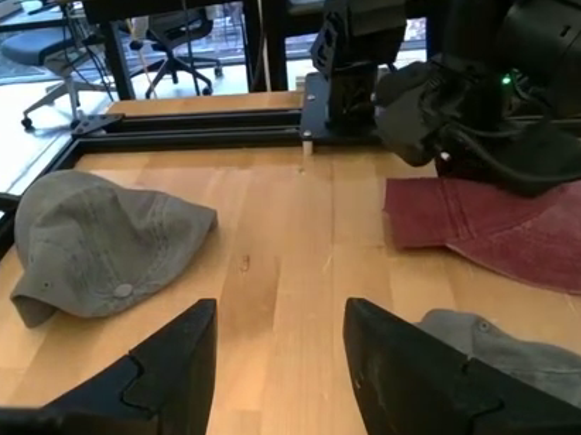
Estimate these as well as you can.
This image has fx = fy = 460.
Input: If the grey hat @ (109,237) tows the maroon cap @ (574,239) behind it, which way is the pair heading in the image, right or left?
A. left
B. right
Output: A
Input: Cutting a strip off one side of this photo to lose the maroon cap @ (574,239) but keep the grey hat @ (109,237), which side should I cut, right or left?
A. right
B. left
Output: A
